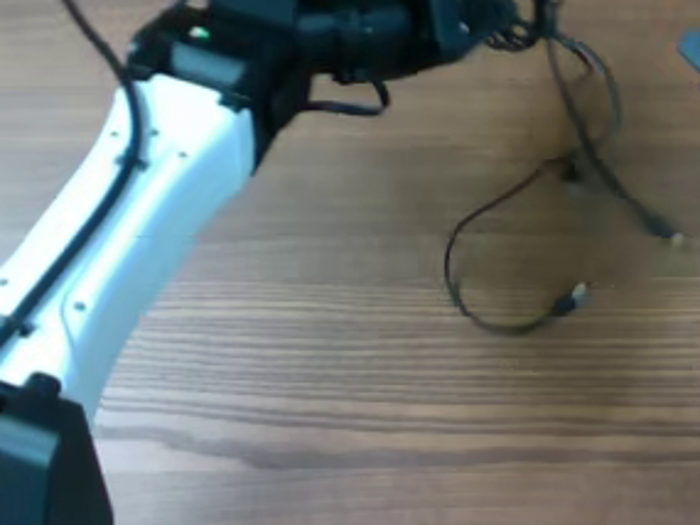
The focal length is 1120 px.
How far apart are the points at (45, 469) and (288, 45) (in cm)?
25.0
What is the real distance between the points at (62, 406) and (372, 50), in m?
0.313
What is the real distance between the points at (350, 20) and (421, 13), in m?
0.047
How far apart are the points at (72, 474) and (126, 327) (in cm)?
8.0
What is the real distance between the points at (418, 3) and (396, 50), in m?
0.031
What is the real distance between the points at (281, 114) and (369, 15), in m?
0.111
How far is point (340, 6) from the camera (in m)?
0.649
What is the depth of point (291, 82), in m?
0.578
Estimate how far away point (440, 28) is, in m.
0.660
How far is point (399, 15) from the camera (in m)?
0.671
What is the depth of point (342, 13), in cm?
64.8
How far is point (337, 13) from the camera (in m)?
0.647
